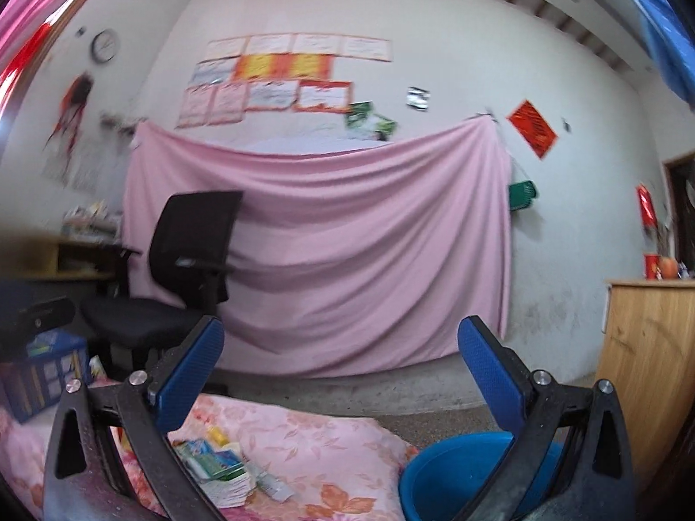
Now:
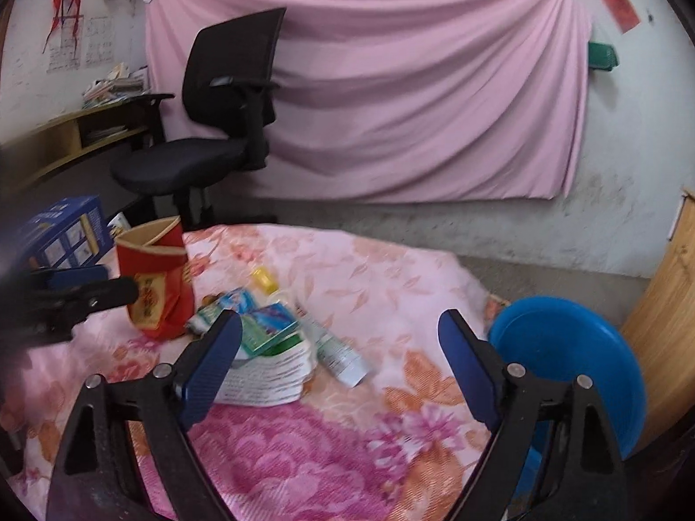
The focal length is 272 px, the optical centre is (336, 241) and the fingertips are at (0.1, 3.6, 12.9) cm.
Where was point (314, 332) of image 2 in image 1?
[255, 471]
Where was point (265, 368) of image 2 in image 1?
[221, 487]
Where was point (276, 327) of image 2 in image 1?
[227, 464]
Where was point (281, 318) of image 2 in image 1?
[231, 459]
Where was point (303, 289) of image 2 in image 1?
[248, 445]
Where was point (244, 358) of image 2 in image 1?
[206, 478]
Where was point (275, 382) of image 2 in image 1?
[227, 495]
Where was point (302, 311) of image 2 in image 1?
[246, 459]
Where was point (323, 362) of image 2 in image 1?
[261, 488]
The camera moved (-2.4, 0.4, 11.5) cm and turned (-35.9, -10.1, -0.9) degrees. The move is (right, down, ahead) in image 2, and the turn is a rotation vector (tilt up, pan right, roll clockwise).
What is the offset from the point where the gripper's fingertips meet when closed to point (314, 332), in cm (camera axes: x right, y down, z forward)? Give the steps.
In image 1: (255, 471)
Lens distortion: too large to triangulate
Depth by eye: about 20.5 cm
Right of the camera: about -1.8 cm
Down from the camera: about 7.1 cm
Offset = (right, down, depth) - fingertips = (-1.8, 7.1, 20.5) - (0.1, 3.6, 12.9) = (-1.9, 3.5, 7.6) cm
Between the fingers? no
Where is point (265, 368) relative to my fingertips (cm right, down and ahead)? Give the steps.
In image 1: (221, 487)
Lens distortion: too large to triangulate
Depth by eye: about 16.1 cm
Right of the camera: about -4.7 cm
Down from the camera: about 8.4 cm
Offset = (right, down, depth) - fingertips = (-4.7, 8.4, 16.1) - (0.1, 3.6, 12.9) = (-4.8, 4.8, 3.2) cm
Between the fingers? no
